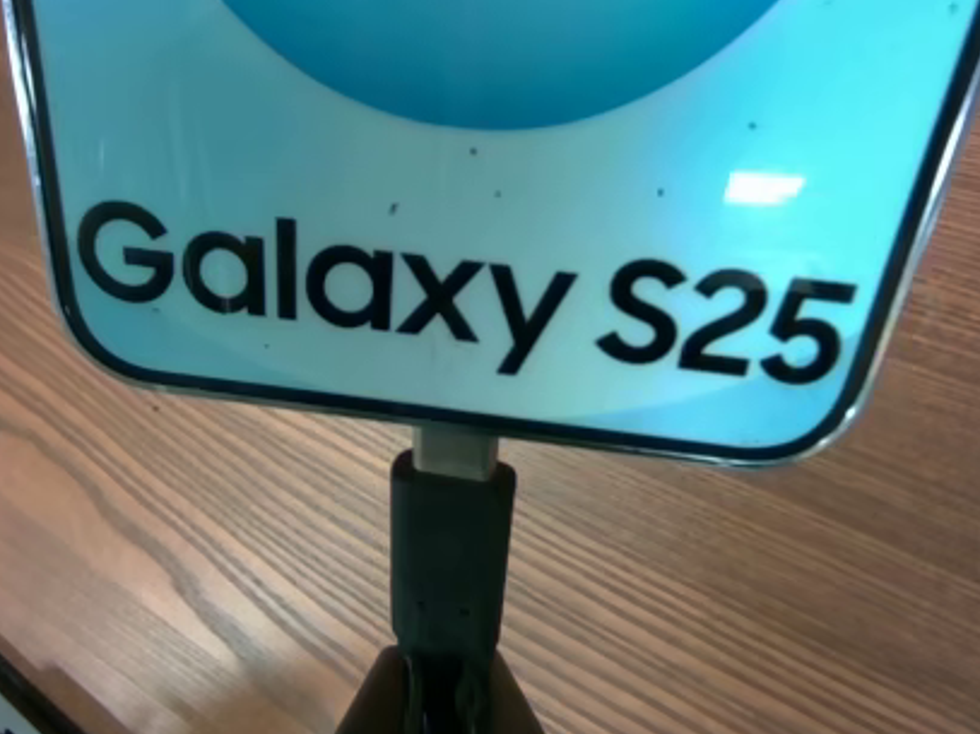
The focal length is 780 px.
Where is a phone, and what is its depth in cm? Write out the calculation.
Location: (523, 203)
Endpoints: (39, 215), (935, 215)
Size in pixels = 935 - 39 = 896 px
Physical size ≈ 7.2 cm
Distance = focal length × physical size / size in pixels = 780 × 7.2 / 896 = 6.3 cm
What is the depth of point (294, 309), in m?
0.07
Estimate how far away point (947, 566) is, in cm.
27.0
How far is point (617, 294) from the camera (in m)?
0.06
